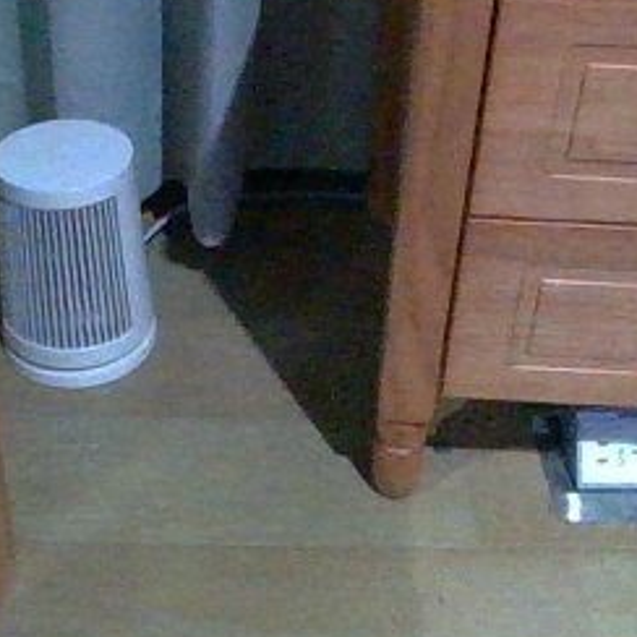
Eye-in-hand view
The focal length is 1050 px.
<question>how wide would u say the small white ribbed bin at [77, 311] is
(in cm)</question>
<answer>The small white ribbed bin at [77, 311] is approximately 11.4 cm in width.</answer>
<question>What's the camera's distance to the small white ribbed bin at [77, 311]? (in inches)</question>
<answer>From where the picture was taken, the small white ribbed bin at [77, 311] is about 33.5 in away.</answer>
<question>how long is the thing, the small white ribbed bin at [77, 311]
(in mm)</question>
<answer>Measured end to end, the small white ribbed bin at [77, 311] is approximately 225 mm.</answer>
